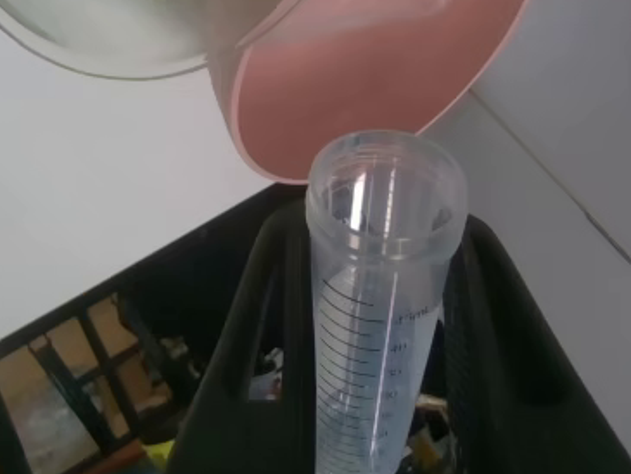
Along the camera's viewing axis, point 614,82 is 0.313 metres out.
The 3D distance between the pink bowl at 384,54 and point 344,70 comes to 0.022 metres.
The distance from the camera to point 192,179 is 0.348 metres.
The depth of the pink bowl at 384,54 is 0.296 metres.
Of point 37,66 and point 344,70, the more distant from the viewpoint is point 344,70.
